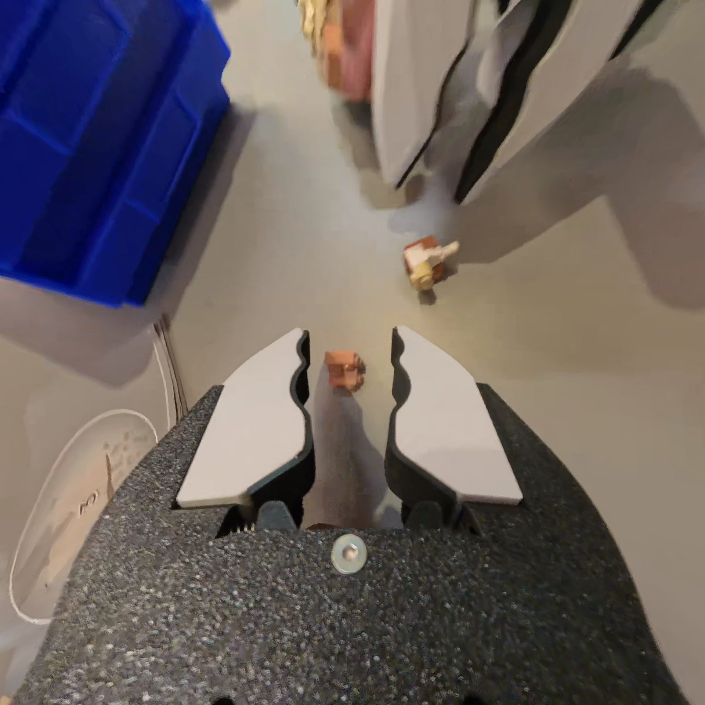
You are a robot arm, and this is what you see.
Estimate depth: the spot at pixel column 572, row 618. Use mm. 43 millimetres
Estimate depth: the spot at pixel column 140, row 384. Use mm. 199 millimetres
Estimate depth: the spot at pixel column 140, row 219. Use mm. 186 millimetres
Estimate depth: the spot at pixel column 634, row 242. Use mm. 141 millimetres
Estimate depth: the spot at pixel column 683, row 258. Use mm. 134 millimetres
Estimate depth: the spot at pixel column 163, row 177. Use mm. 193 millimetres
